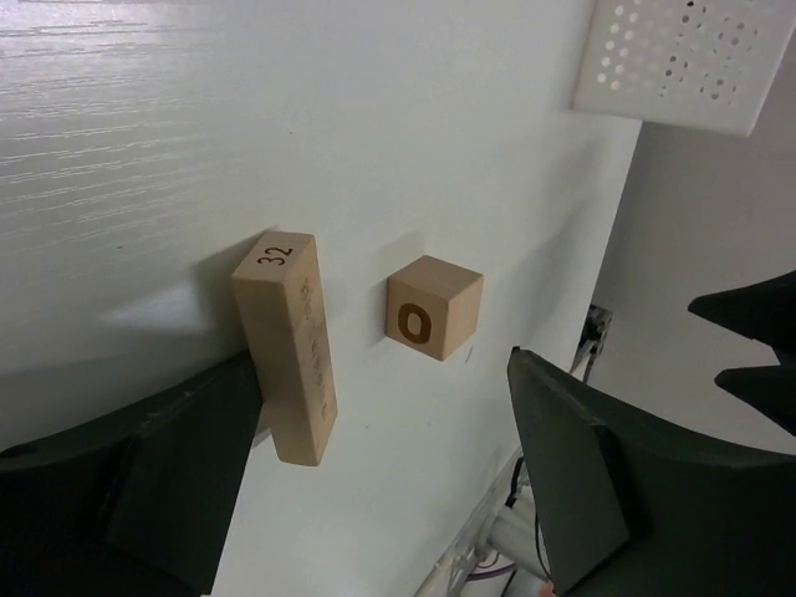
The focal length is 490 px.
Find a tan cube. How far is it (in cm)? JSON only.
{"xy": [432, 295], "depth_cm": 19.2}
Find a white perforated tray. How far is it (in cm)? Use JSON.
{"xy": [687, 62], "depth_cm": 27.5}
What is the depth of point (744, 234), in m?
0.696
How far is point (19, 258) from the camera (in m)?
0.089
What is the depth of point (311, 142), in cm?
14.0
